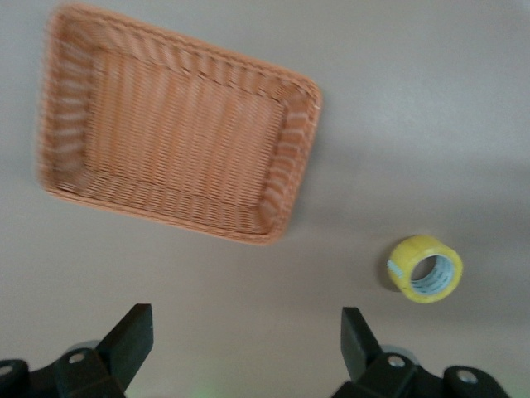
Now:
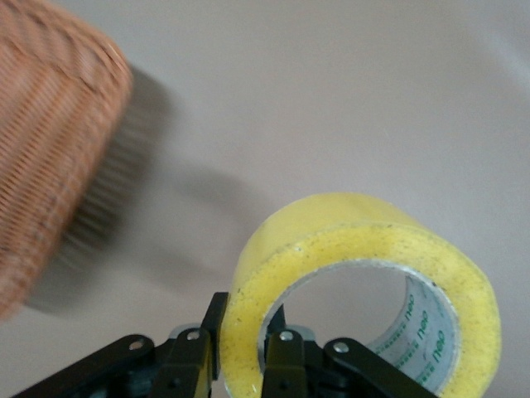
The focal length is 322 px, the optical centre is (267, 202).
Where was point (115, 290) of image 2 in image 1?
[309, 216]
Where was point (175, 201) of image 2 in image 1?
[335, 158]
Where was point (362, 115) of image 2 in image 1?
[441, 78]
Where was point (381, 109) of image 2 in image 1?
[453, 70]
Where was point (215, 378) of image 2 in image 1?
on the gripper
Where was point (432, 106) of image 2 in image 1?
[487, 60]
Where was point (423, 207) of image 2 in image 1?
[483, 128]
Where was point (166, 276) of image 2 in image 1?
[336, 202]
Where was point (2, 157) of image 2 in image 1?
[236, 155]
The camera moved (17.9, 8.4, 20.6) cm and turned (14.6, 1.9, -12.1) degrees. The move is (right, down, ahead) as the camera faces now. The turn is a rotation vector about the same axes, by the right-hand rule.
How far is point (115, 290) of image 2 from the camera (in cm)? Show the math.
In image 1: (309, 216)
Lens distortion: small
Corrected for the turn = (309, 216) rotated by (-14.6, -1.9, 12.1) degrees = (287, 308)
Parallax in x = 287 − 115 = 172 px
Pixels from centre = 287 − 267 = 20 px
Depth = (focal length × move right − pixels from centre × move ahead) / parallax = (322 × 17.9 − 20 × 20.6) / 172 = (5763.8 − 412) / 172 = 5351.8 / 172 = 31.1 cm
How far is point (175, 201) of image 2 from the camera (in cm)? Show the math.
In image 1: (335, 158)
Lens distortion: small
Corrected for the turn = (335, 158) rotated by (-14.6, -1.9, 12.1) degrees = (323, 254)
Parallax in x = 323 − 175 = 148 px
Pixels from centre = 323 − 267 = 56 px
Depth = (focal length × move right − pixels from centre × move ahead) / parallax = (322 × 17.9 − 56 × 20.6) / 148 = (5763.8 − 1153.6) / 148 = 4610.2 / 148 = 31.1 cm
